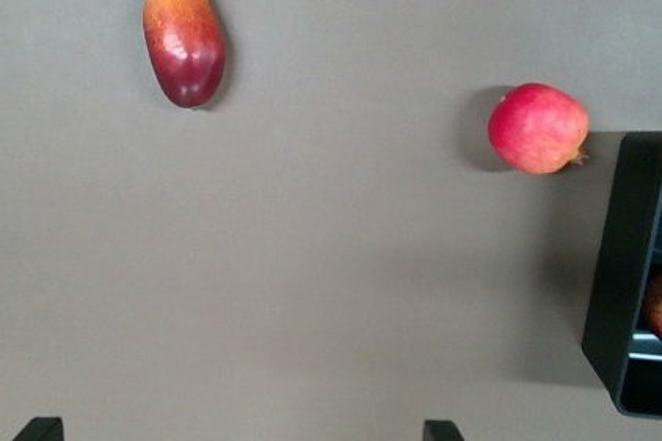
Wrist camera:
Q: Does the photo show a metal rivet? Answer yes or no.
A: no
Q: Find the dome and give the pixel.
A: I can't spot any dome.
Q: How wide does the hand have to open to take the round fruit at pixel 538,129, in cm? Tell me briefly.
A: The round fruit at pixel 538,129 is approximately 7.9 centimeters in width.
